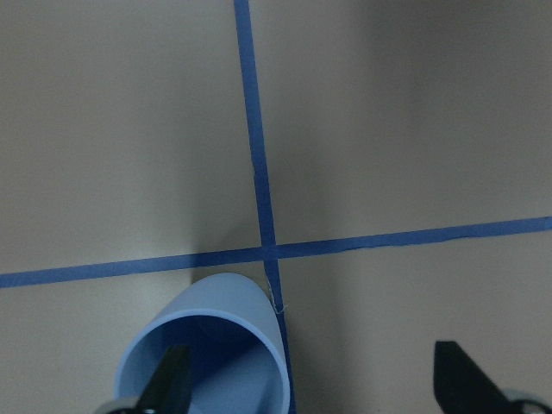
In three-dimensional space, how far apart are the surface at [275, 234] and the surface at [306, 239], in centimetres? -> 2.4 centimetres.
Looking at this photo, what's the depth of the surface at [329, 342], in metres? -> 0.316 metres.
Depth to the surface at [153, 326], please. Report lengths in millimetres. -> 201 millimetres.
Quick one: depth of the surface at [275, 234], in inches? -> 12.0 inches.
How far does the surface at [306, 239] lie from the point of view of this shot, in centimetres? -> 30.6 centimetres.
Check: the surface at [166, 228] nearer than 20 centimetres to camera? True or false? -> False.
